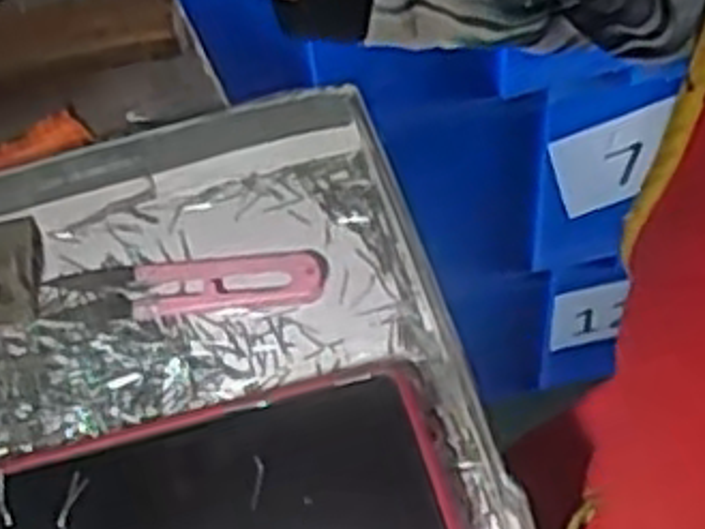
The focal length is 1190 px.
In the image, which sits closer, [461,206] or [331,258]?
[331,258]

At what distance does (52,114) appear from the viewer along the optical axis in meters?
0.500

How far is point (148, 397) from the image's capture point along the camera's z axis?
1.367 feet

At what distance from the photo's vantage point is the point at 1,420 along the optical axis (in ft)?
1.364

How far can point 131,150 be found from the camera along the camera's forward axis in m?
0.450

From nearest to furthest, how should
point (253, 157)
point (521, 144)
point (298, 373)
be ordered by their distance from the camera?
point (298, 373) < point (253, 157) < point (521, 144)

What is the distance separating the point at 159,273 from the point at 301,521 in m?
0.121

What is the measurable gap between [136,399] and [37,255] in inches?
3.20

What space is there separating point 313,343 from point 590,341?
0.720 meters

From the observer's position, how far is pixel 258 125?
1.493 feet

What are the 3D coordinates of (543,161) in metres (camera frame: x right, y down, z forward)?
(0.134, -0.072, 0.842)

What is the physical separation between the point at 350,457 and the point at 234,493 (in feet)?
0.126

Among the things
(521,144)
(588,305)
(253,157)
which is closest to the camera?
(253,157)

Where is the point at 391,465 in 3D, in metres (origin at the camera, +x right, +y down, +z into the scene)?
(0.012, 0.063, 0.374)

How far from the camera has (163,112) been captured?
1.630 ft

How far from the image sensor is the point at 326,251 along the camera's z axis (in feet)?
1.473

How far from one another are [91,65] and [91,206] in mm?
70

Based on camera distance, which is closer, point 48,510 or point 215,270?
point 48,510

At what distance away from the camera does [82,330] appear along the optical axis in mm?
434

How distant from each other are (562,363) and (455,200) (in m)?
0.344

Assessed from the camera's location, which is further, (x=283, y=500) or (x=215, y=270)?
(x=215, y=270)

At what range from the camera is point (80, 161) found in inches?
17.65

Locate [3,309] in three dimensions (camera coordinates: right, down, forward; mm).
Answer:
(-126, 16, 429)
